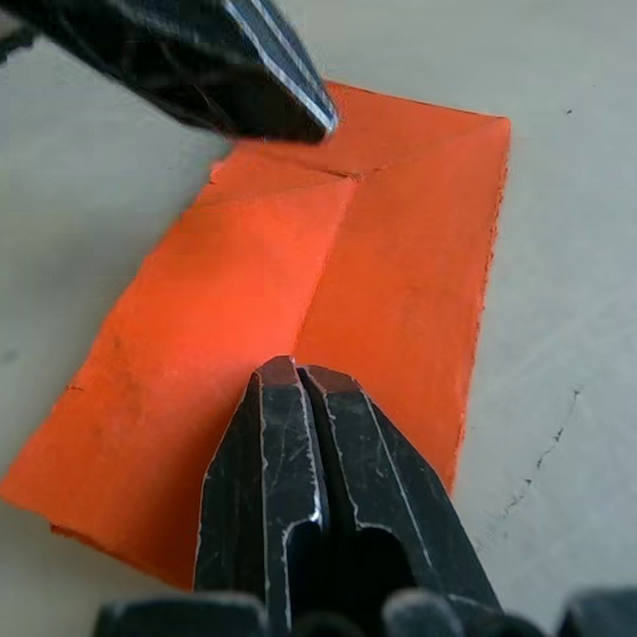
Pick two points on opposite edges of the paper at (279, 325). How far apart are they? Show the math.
Physical span: about 7.8 cm
Edges: (158, 247), (459, 441)
Apparent span = sqrt((459 - 158)^2 + (441 - 247)^2) = 358 px
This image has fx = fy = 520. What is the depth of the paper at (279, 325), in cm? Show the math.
Distance = focal length * physical span / apparent span = 520 * 7.8 / 358 = 11.3 cm
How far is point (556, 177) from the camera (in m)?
0.143
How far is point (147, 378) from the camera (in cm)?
10.1
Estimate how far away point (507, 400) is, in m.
0.104
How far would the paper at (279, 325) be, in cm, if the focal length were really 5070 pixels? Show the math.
Distance = focal length * physical span / apparent span = 5070 * 7.8 / 358 = 110.5 cm
